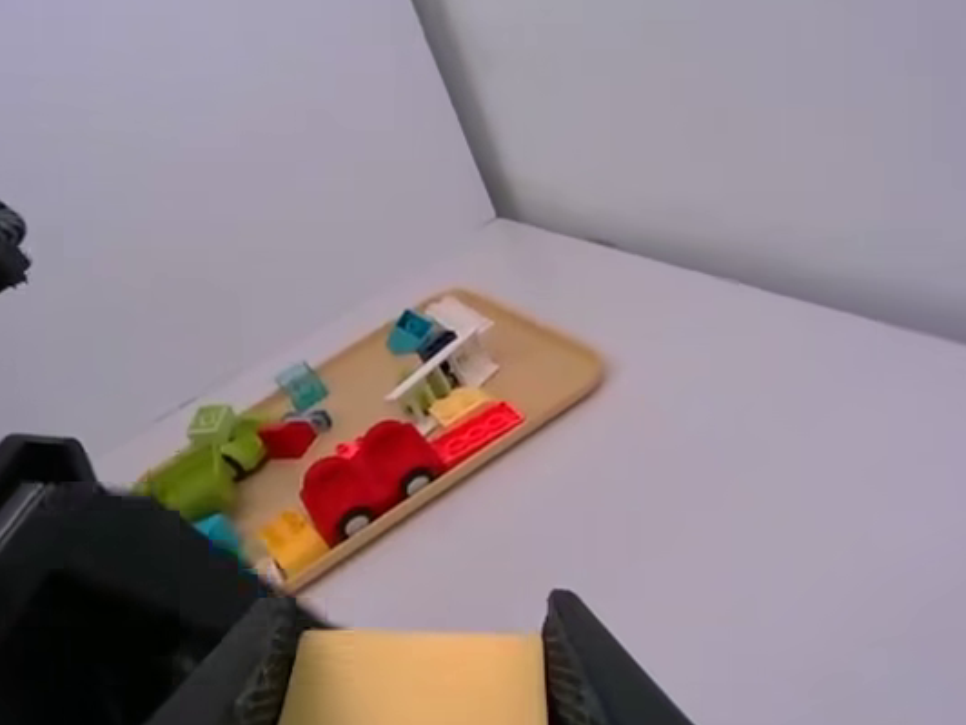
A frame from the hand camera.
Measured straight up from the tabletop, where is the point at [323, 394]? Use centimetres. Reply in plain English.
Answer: Its height is 0.0 centimeters.
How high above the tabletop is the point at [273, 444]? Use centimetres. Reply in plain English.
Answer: Its height is 1.8 centimeters.
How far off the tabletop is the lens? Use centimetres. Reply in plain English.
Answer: It's 29.8 centimeters up.
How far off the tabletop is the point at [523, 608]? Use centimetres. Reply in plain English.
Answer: Its height is 0.0 centimeters.
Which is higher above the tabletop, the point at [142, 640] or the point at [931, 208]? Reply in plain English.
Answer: It's the point at [142, 640].
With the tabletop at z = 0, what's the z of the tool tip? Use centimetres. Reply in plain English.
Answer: The drop is 22.6 centimeters.
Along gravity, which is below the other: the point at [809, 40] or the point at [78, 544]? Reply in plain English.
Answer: The point at [809, 40] is lower.
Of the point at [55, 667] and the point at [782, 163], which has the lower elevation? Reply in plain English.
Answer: The point at [782, 163] is lower.
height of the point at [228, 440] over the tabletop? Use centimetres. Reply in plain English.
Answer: It's 3.9 centimeters up.
